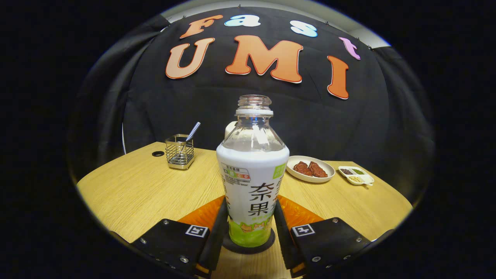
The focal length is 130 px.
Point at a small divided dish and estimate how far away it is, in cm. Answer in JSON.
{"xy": [350, 171], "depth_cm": 37.5}
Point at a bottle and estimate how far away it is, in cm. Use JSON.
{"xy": [252, 150], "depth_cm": 8.3}
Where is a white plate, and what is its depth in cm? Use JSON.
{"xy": [293, 160], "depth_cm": 46.2}
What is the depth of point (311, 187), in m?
0.29
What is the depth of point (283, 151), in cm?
8.9
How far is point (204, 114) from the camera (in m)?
0.53
